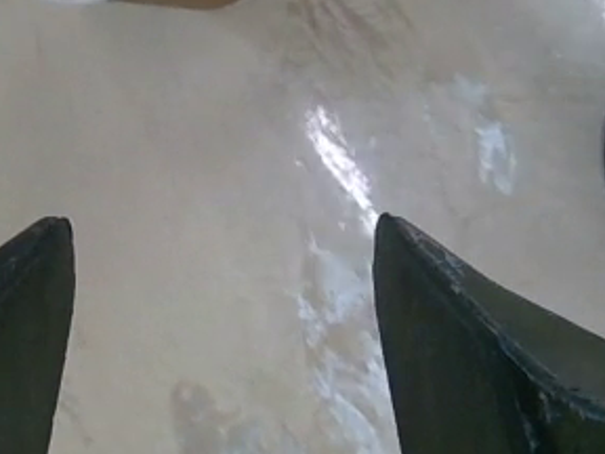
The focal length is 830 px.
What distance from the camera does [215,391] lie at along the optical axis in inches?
13.59

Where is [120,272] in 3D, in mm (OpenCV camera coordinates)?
(-81, 20, 368)

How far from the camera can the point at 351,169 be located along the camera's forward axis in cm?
31.8

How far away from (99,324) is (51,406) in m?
0.248

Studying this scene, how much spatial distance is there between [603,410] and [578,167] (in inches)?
8.91

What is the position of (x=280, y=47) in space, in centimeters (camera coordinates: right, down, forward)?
(-0.9, -7.3, 33.2)

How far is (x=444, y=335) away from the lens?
10.4cm

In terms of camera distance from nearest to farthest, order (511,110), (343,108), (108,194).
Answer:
(511,110), (343,108), (108,194)

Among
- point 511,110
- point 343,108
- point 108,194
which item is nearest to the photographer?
point 511,110

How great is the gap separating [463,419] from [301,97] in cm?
24.2

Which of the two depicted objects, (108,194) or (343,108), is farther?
(108,194)

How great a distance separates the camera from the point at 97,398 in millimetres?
373

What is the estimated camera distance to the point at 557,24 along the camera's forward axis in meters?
0.283

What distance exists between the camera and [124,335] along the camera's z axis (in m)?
0.367

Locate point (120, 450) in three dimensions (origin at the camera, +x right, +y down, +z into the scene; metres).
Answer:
(-0.080, 0.097, 0.367)

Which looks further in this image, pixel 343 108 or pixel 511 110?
pixel 343 108

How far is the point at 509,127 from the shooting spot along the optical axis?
29.1 cm

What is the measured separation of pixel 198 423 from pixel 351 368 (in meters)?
0.074

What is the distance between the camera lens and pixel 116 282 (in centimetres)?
36.9

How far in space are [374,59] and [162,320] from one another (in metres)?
0.142

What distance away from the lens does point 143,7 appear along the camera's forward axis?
36.3 cm

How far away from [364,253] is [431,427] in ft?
0.669
